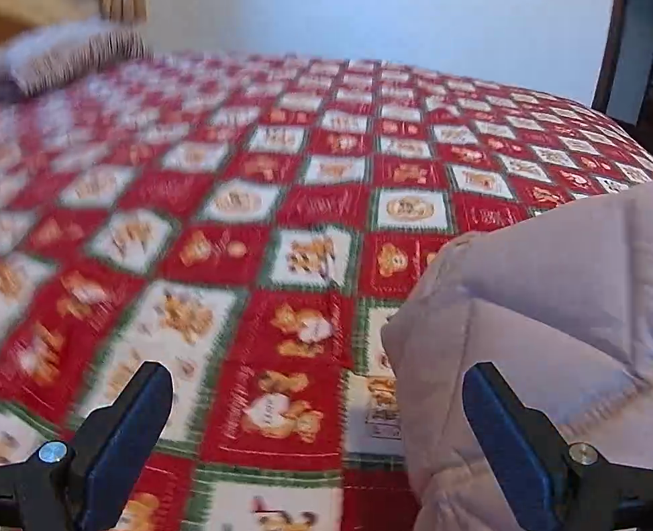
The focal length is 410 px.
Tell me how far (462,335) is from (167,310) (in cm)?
23.2

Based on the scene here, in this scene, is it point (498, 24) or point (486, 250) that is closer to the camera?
point (486, 250)

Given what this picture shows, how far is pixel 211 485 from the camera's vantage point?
0.20 metres

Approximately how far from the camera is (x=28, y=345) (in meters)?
0.25

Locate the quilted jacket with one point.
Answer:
[647, 362]

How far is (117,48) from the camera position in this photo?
1102mm

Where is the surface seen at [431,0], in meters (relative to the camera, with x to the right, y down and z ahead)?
(0.525, -1.287, 1.674)

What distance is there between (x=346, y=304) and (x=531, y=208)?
0.29 m

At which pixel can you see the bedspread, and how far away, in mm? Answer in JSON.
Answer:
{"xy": [245, 207], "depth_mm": 436}

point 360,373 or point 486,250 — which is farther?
point 360,373

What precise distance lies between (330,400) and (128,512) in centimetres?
14.3

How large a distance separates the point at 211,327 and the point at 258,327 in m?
0.04

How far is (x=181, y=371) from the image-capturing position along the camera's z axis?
26.5 cm

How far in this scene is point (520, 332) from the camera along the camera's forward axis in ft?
0.48

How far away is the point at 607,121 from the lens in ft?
3.13

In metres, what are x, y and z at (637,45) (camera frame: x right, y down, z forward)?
(2.968, -2.035, 2.665)

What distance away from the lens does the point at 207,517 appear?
0.610 ft

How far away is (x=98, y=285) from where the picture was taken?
1.035ft

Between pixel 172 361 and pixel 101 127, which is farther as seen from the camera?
pixel 101 127
